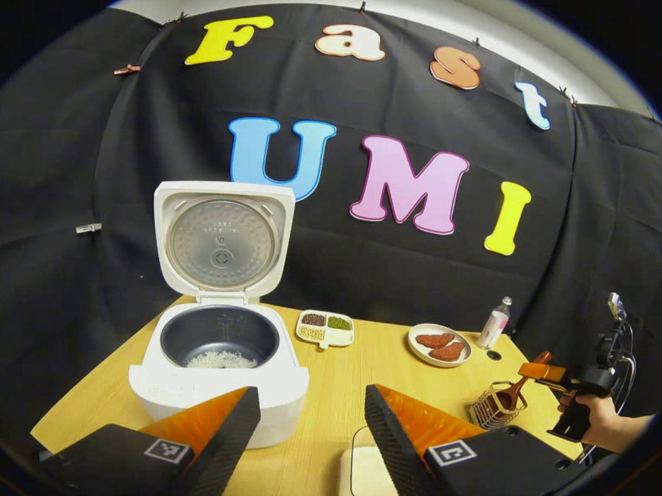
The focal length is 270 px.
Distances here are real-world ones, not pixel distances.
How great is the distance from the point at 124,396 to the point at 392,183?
0.906m

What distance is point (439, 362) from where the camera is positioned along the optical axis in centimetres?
57.2

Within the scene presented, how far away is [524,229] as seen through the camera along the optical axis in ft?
2.663

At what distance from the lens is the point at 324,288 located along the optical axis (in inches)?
32.71

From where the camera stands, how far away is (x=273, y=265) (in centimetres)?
48.1

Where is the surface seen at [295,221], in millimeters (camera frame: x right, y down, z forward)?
(-107, -92, 774)

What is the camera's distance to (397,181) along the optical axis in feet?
2.477

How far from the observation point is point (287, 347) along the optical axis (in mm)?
388

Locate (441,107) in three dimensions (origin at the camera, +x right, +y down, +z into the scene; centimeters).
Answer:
(37.4, -53.8, 69.3)

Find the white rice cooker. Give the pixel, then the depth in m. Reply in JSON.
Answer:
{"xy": [218, 372], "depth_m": 0.254}

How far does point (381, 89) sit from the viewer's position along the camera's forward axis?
0.674 meters

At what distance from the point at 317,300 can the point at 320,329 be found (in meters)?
0.176

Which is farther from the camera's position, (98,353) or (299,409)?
(98,353)

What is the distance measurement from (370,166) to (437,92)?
414 mm

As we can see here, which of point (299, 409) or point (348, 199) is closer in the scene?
point (299, 409)

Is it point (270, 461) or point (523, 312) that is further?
point (523, 312)

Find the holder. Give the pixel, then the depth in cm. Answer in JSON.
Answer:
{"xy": [495, 406], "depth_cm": 33.0}

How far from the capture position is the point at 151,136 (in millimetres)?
659

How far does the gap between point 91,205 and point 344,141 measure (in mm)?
916
